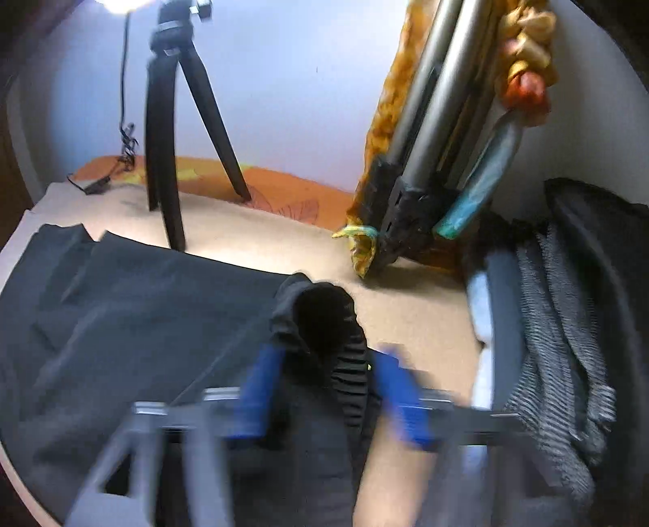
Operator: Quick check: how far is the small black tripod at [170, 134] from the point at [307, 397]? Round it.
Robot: 0.18 m
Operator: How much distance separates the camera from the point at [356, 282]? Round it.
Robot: 0.18 m
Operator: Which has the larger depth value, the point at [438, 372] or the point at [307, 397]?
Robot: the point at [438, 372]
